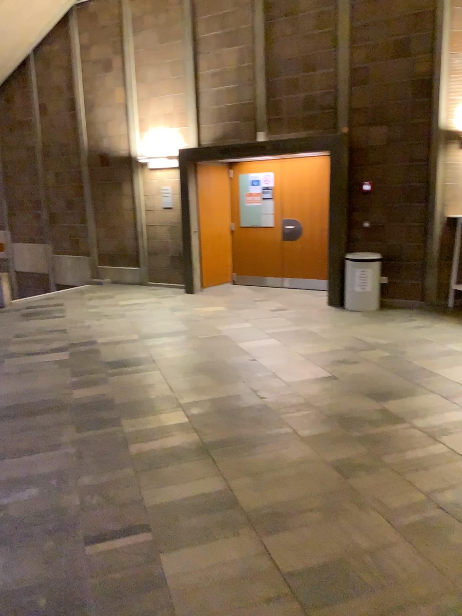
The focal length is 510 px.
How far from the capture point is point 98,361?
4.80 m

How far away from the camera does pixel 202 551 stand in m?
2.22

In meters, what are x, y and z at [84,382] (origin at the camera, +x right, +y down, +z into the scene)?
(-1.22, 0.68, 4.27)

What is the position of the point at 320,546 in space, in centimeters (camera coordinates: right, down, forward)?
(39, 107, 223)

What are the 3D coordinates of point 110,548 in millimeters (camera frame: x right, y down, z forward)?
(-526, 1090, 2252)

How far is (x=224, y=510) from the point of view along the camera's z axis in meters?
2.50

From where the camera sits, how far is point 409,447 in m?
3.05

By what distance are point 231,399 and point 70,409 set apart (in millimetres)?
1190

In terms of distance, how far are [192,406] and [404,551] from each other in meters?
1.89

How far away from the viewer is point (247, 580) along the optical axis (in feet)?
6.74

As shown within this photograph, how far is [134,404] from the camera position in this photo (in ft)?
12.5

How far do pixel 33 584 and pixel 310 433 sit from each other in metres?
1.81

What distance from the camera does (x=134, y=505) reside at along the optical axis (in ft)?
8.40

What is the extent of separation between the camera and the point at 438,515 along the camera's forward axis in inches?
95.6

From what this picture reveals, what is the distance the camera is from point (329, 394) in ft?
12.8

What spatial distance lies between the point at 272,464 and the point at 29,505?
1.30 m

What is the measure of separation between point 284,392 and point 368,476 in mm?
1277
